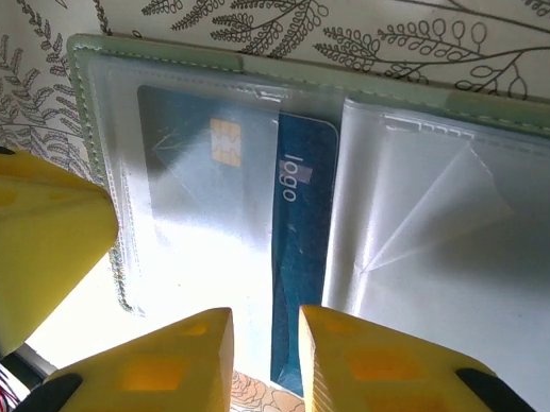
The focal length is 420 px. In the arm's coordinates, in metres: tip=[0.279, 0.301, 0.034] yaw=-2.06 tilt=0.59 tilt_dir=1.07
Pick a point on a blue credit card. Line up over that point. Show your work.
Blue credit card: at (306, 141)
Where the gripper would land: (304, 282)
Offset right in the image ≈ 0.001 m
Offset up in the image ≈ 0.039 m
Image right, in the arm's axes = (cos(yaw), sin(yaw)) = (cos(-2.06), sin(-2.06)) = (-0.470, -0.883)
Image up, in the arm's axes = (-sin(yaw), cos(yaw)) = (0.883, -0.470)
Move = offset right · image right + offset up · image up = 0.001 · (-0.470, -0.883) + 0.039 · (0.883, -0.470) = (0.034, -0.019) m
Goal = tip + move = (0.279, 0.301) + (0.034, -0.019) = (0.313, 0.282) m
Length of the move = √(0.034² + (-0.019)²) = 0.039 m
Lined up before moving (within 0.02 m)? 0.039 ≥ 0.02, so no
